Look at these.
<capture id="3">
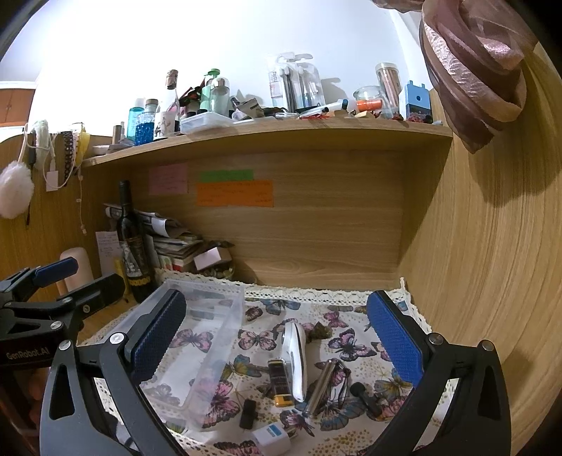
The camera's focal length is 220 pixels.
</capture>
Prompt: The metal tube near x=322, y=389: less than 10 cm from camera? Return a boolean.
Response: false

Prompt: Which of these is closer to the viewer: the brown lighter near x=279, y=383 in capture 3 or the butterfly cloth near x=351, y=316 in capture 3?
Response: brown lighter

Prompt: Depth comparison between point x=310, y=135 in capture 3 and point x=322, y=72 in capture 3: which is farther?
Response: point x=322, y=72 in capture 3

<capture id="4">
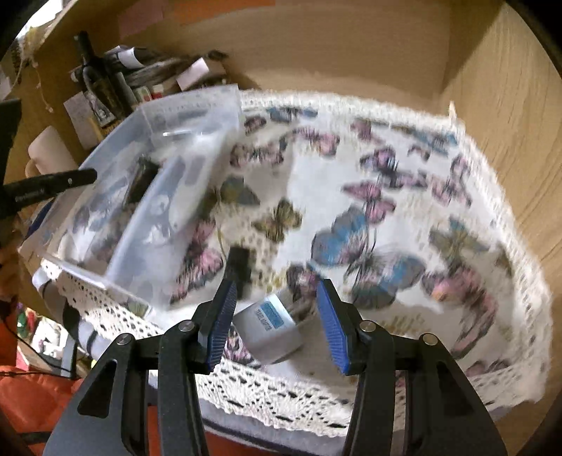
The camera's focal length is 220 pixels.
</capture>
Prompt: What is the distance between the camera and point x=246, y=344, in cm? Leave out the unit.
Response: 10.0

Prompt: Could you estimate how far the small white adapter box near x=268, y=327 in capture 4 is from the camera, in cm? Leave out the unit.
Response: 10.3

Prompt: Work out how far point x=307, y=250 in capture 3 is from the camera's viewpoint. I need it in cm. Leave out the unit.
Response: 52.6

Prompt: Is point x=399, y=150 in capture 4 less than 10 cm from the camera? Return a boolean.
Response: false

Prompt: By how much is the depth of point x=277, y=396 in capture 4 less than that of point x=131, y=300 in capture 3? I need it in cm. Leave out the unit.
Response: 33.9

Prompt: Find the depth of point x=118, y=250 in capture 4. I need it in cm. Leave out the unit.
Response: 9.7

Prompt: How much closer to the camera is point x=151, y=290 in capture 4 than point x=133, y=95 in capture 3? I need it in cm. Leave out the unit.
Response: 40.1

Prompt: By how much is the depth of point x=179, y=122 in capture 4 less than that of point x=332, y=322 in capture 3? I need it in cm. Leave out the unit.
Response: 10.6

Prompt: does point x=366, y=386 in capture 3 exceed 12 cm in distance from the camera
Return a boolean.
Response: true

